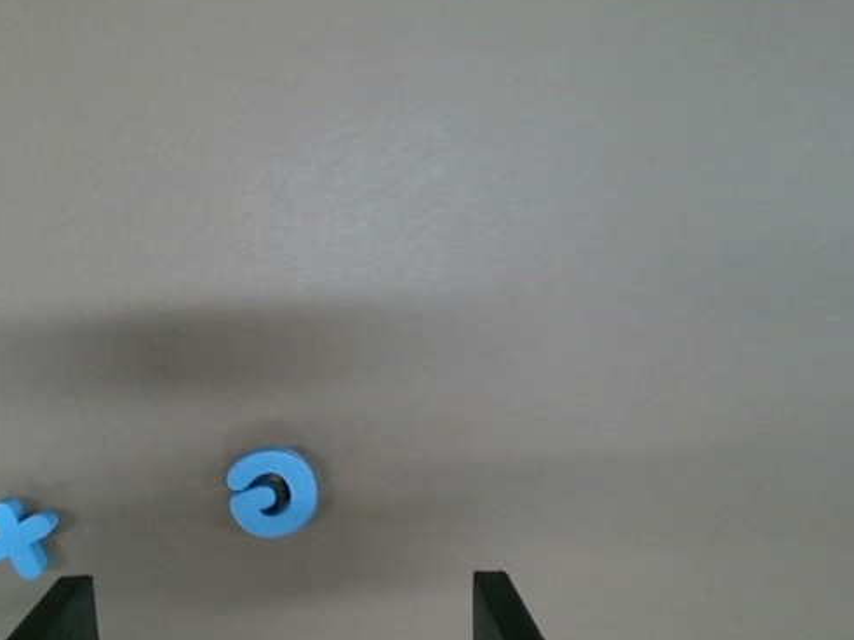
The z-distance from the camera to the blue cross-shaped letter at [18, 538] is 241mm.
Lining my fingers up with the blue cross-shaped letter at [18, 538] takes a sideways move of 100mm left.
